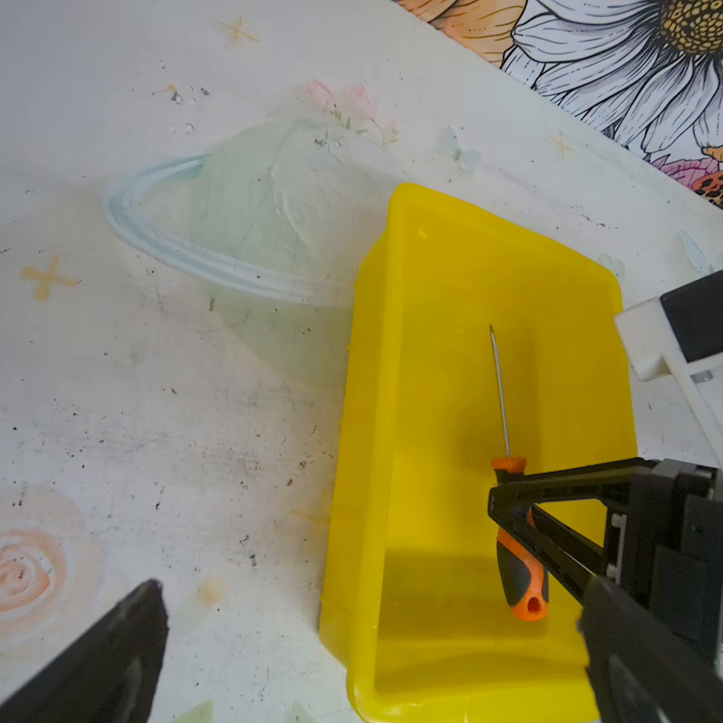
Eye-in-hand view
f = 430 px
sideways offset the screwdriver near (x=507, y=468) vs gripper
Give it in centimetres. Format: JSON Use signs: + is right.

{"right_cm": 7.7}

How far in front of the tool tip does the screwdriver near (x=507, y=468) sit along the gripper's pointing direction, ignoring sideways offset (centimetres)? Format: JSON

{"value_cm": 13.2}

